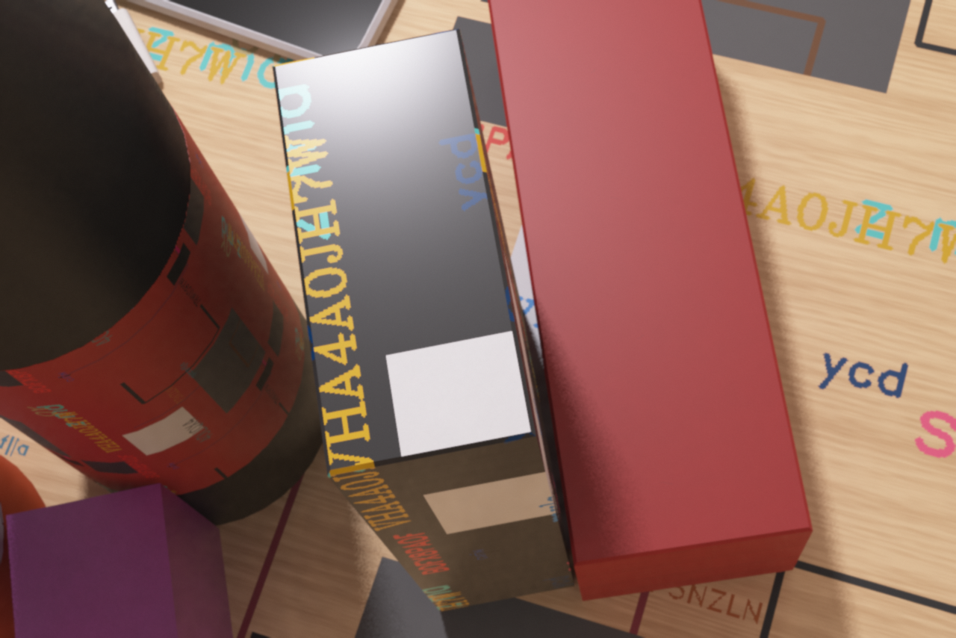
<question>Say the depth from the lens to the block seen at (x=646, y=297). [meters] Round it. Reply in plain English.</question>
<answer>It's about 0.39m away.</answer>
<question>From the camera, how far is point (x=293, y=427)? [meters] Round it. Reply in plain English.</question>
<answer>It's 0.41m away.</answer>
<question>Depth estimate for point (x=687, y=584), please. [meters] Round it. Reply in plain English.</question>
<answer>0.42m, roughly.</answer>
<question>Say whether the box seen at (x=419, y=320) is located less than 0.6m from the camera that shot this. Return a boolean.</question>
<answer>true</answer>
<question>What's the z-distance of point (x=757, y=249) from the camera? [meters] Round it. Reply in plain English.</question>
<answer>Maybe 0.45m.</answer>
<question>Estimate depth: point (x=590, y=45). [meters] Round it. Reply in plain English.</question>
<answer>Point (x=590, y=45) sits about 0.42m away.</answer>
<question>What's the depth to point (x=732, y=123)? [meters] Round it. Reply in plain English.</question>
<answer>Roughly 0.46m.</answer>
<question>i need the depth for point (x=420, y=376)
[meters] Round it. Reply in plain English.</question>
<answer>I'd estimate 0.28m.</answer>
